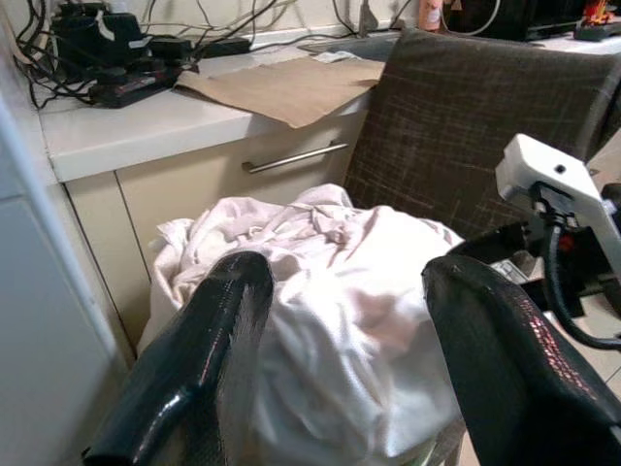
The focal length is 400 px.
camera range to pixel [480, 447]: 7.5 cm
front-most of pixel [69, 134], pixel [184, 48]: Pixel [69, 134]
pixel [364, 411] or pixel [114, 214] farther away: Pixel [114, 214]
dist pixel [114, 214] to pixel [603, 83]: 64.3 cm
true distance pixel [364, 411] to pixel [553, 114]: 44.2 cm
